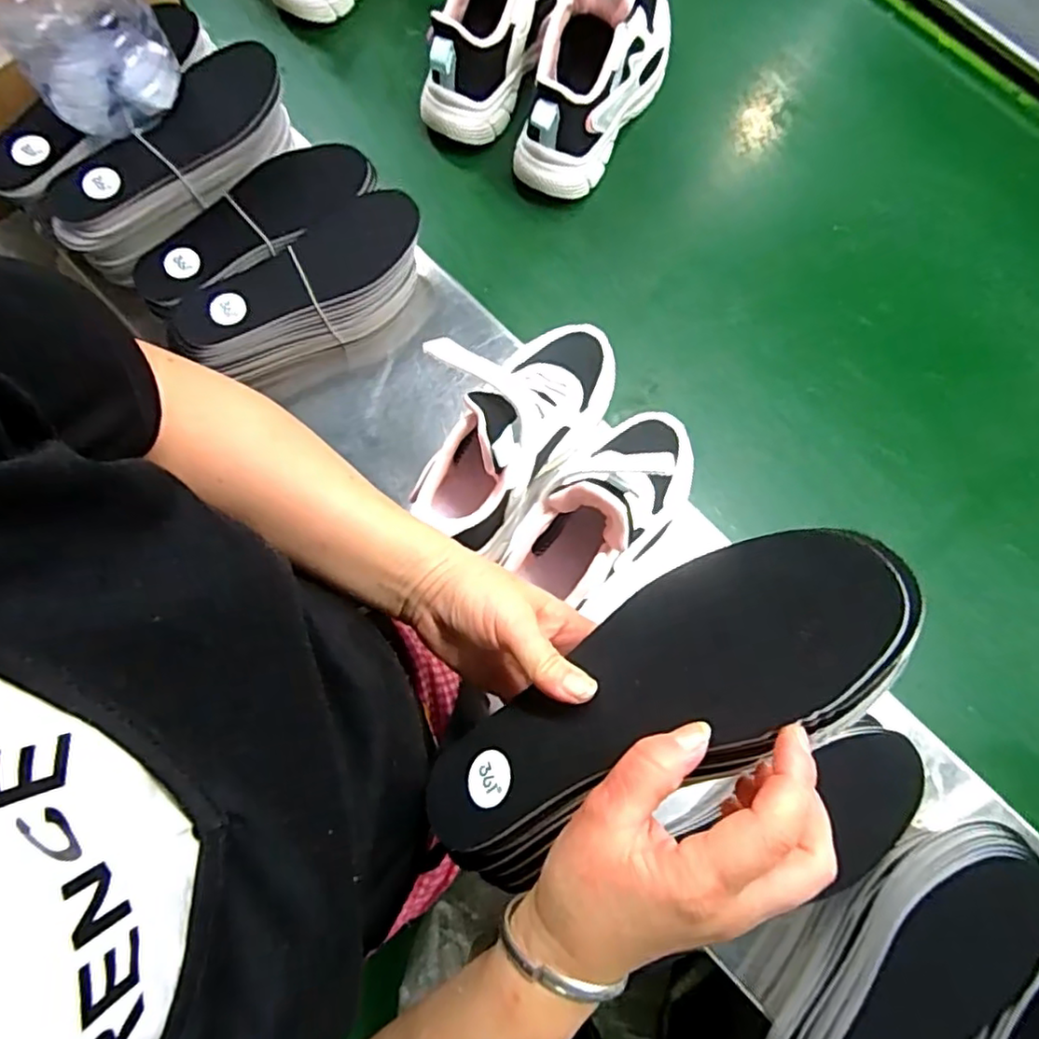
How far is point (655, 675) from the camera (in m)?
0.280
